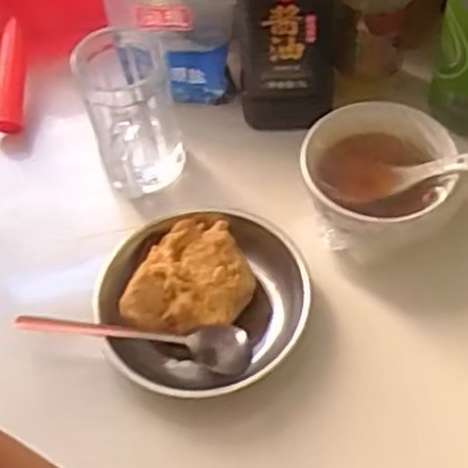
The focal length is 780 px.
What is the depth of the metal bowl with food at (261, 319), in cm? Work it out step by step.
Opposite edges: (93, 304), (312, 304)
Physical size ≈ 17.1 cm
Apparent size = 312 − 93 = 219 px
Distance from the camera = focal length × physical size ÷ apparent size = 780 × 17.1 ÷ 219 = 60.9 cm
